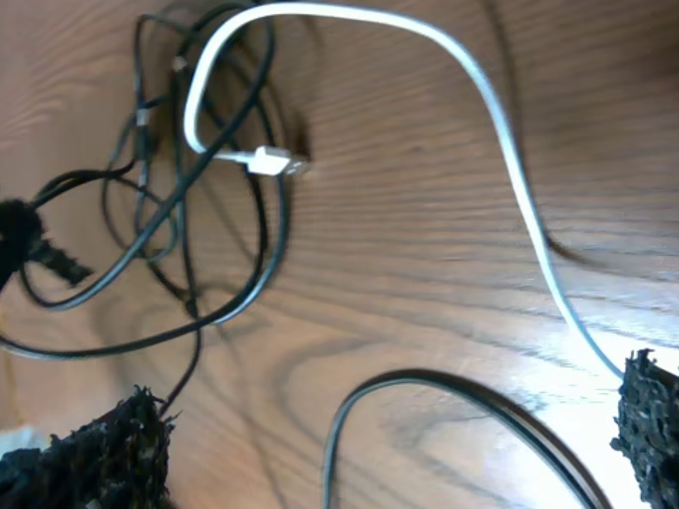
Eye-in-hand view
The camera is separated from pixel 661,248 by 12.3 cm.
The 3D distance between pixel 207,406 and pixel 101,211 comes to 20.7 cm.
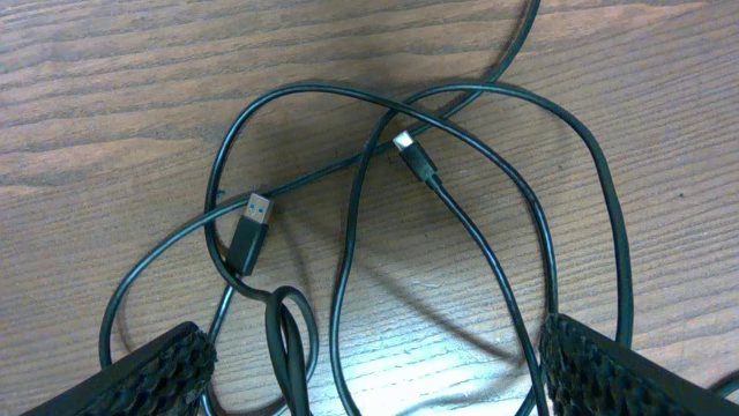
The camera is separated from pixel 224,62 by 20.1 cm.
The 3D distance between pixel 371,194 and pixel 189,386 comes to 12.6 cm.
